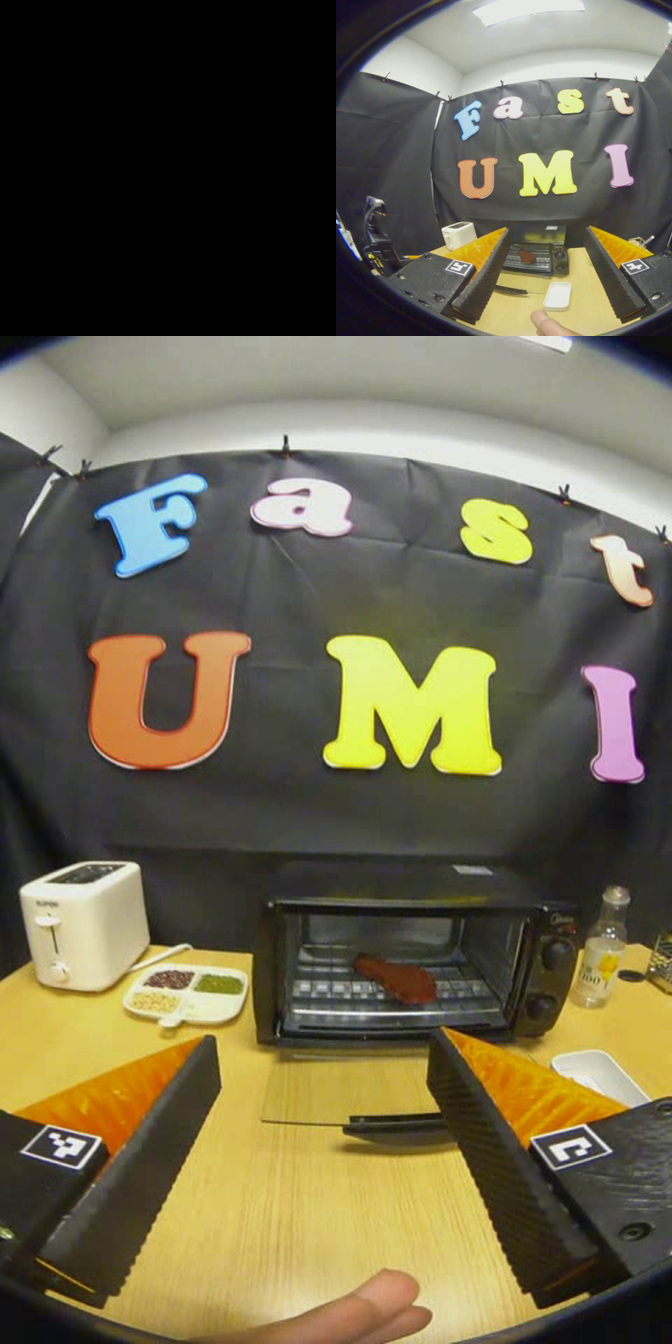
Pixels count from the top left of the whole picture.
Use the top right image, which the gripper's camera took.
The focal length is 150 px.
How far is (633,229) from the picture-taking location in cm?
58.0

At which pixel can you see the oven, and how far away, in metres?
(540, 256), 0.566 metres

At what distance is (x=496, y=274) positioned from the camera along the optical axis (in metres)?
0.093

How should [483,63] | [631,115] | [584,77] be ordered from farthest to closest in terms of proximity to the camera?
[483,63], [584,77], [631,115]

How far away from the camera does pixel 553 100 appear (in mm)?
978

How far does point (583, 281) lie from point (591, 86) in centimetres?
143.8

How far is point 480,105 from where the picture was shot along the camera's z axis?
3.819 feet

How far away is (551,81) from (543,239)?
4.205 feet

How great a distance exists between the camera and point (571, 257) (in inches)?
22.07

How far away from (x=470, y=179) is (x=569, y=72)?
1.637 meters

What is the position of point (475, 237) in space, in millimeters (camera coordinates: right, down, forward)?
(-216, 501, 874)

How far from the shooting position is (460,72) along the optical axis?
78.27 inches

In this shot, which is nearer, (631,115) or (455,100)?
(631,115)

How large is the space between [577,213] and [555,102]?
90.7 centimetres

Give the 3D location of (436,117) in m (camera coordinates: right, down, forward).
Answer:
(-0.650, -0.505, 1.196)

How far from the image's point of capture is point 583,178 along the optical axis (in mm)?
787

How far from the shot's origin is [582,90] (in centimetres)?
90.9

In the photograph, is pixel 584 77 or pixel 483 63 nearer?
pixel 584 77
